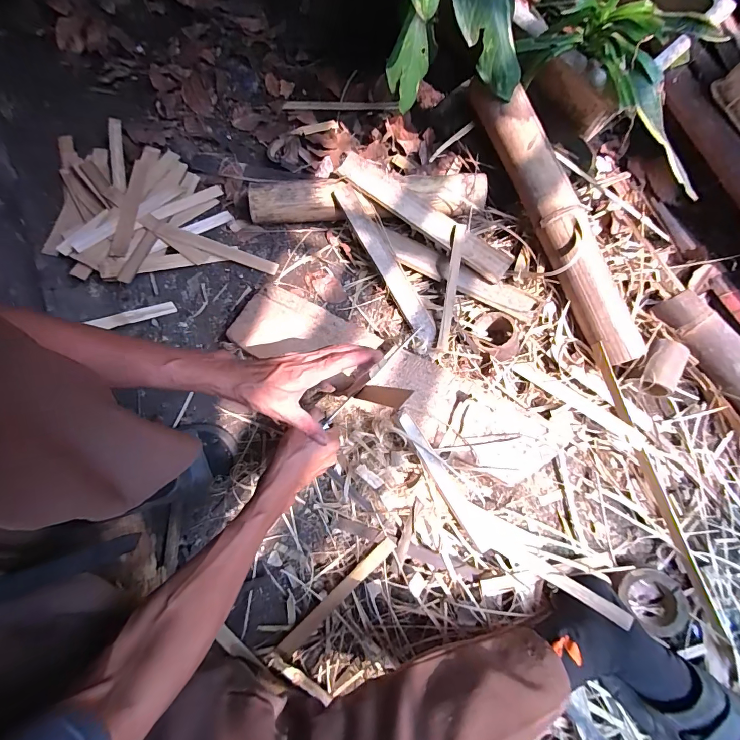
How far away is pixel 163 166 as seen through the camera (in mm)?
759

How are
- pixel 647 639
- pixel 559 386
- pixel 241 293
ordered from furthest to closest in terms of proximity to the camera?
pixel 241 293 → pixel 559 386 → pixel 647 639

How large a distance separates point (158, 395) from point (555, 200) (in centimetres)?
73.8

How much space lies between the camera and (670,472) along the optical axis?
61.6 cm

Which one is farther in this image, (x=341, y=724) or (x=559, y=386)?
(x=559, y=386)

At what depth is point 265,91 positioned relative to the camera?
0.863 m

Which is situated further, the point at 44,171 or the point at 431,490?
the point at 44,171

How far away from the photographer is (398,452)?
0.590 metres

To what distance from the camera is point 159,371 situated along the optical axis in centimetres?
38.1

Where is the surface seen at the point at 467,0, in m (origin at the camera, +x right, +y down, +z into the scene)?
(0.147, -0.554, 0.569)

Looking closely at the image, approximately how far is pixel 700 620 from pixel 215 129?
1249mm

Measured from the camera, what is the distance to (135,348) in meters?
0.383

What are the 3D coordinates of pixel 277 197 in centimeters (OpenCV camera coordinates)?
(-16.8, -31.2, 68.5)

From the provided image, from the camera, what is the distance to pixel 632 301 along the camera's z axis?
70.1 centimetres

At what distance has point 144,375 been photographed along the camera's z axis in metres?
0.377

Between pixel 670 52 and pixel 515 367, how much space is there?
21.36 inches

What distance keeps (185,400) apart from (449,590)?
1.670 feet

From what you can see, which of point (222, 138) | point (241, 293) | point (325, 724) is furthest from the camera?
point (222, 138)

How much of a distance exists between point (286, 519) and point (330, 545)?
0.275ft

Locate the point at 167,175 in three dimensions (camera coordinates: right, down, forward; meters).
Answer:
(-0.400, -0.385, 0.751)

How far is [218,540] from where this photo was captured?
1.301 ft

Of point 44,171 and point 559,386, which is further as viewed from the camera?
point 44,171

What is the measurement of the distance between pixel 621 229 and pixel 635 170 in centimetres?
14.5
